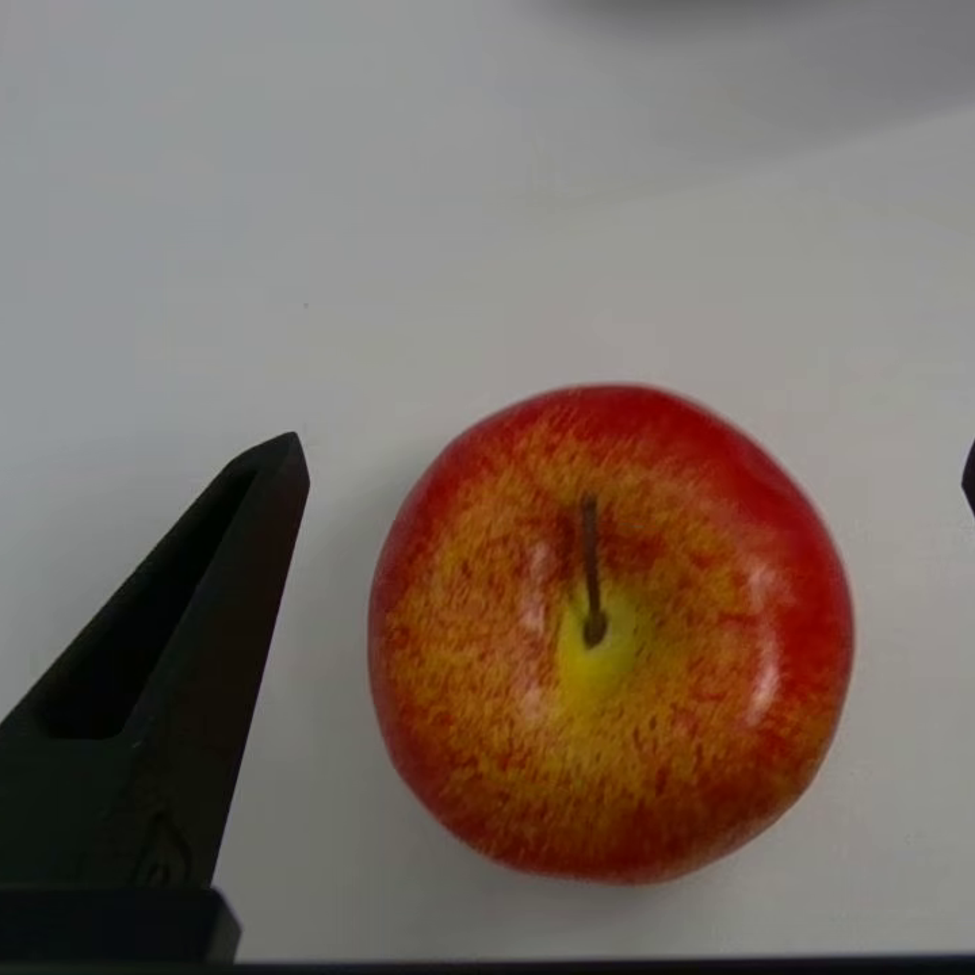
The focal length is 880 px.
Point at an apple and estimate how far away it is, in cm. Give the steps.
Location: (614, 597)
Edge pixels: (579, 878), (642, 388)
Size in the image = √((642 - 579)² + (878 - 388)²) = 494 px
Physical size ≈ 7.2 cm
Depth = focal length · physical size / size in the image = 880 · 7.2 / 494 = 12.8 cm
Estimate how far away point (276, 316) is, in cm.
21.5
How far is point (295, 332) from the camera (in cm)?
21.3
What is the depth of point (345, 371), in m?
0.21
